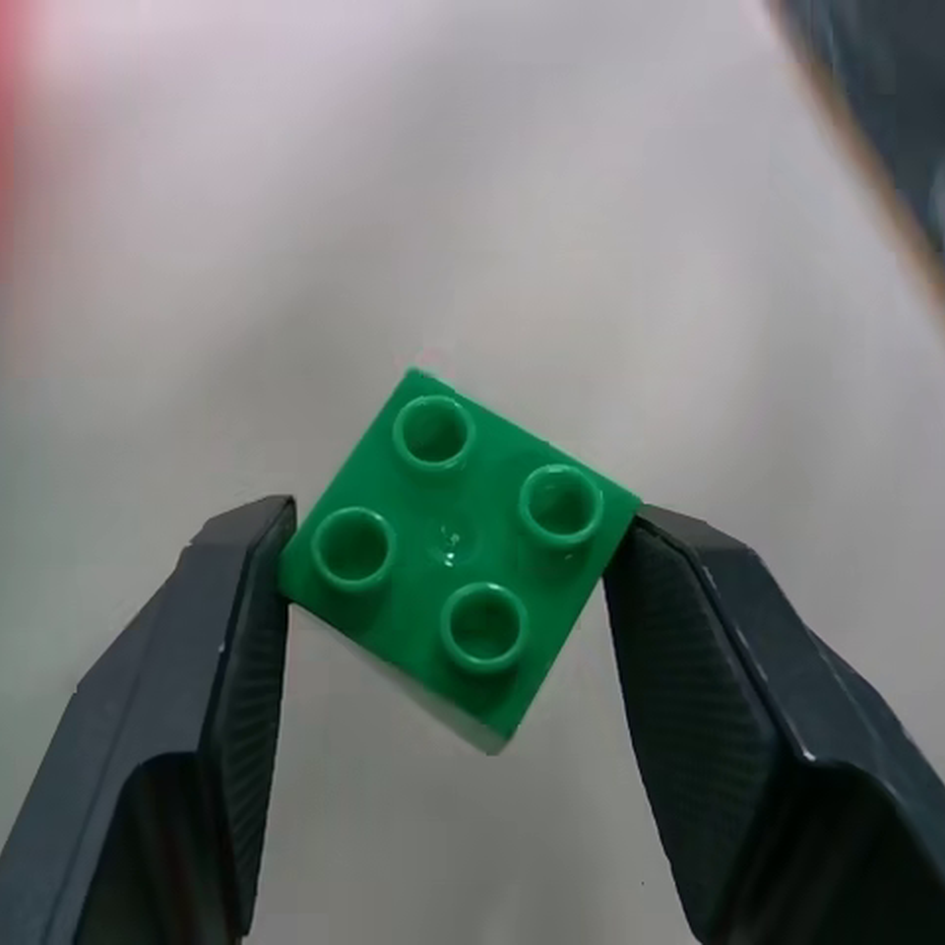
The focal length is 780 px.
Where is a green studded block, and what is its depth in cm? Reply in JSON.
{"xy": [461, 560], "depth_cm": 8.7}
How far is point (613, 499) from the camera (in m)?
0.090
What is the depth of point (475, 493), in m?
0.091
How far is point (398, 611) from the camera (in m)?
0.085
